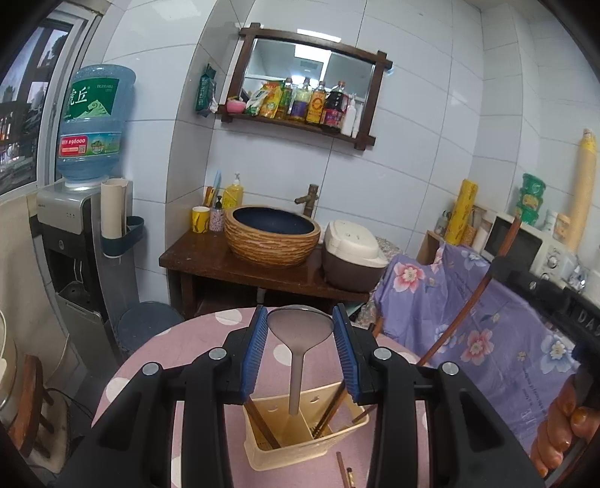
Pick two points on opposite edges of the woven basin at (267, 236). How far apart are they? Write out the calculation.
Real size: about 33.2 cm
Opposite edges: (224, 227), (314, 246)
Size in pixels = sqrt((314 - 224)^2 + (246 - 227)^2) = 92 px
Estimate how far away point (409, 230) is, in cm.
122.2
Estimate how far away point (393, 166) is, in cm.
106.9
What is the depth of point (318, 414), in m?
0.280
